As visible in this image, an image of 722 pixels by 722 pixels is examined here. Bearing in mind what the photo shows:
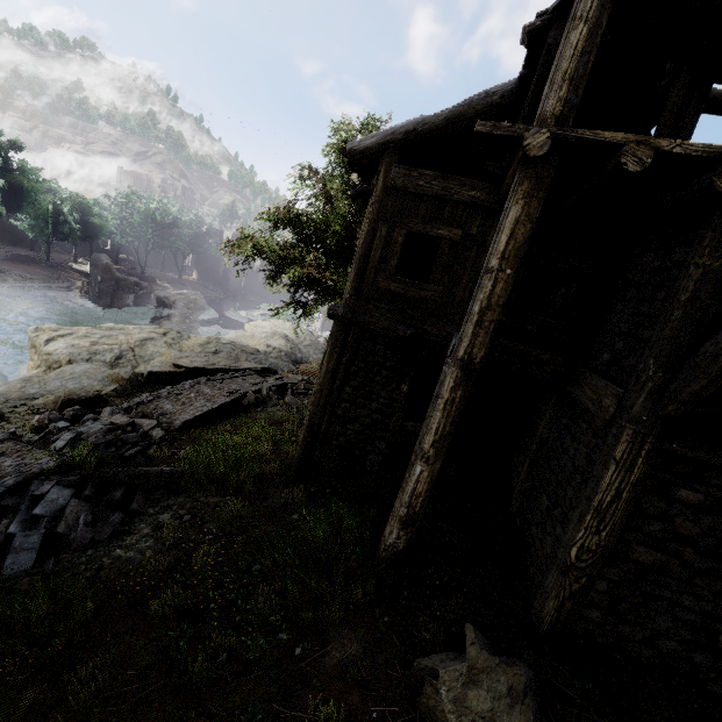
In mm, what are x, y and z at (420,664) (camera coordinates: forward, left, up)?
(4175, -658, -3372)

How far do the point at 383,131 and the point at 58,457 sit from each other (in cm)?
941

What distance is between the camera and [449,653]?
432cm

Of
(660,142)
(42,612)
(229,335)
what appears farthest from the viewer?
(229,335)

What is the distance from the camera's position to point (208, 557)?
19.5 ft

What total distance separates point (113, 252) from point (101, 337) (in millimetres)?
57125

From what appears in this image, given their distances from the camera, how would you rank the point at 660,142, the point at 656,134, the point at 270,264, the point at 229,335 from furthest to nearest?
the point at 229,335, the point at 270,264, the point at 656,134, the point at 660,142

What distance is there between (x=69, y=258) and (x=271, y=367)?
47462 mm

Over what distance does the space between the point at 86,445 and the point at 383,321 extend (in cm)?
744

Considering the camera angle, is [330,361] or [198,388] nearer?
[330,361]

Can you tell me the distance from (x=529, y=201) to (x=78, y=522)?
8458mm

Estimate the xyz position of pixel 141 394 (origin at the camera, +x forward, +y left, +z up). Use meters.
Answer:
(14.15, 8.35, -1.27)

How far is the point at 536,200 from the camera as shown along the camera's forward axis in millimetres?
4487

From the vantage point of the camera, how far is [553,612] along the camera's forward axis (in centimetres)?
502

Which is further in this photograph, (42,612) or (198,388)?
(198,388)

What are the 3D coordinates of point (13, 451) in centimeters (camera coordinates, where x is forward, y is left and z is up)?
(800, 745, -194)

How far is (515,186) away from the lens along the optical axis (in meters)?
4.57

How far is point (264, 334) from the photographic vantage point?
27316mm

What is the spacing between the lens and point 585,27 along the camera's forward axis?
13.3 feet

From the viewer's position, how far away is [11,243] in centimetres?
5047

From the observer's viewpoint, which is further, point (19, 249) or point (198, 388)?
point (19, 249)

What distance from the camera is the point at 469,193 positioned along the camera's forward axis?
6.89 metres

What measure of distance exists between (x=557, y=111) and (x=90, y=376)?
16.7 meters
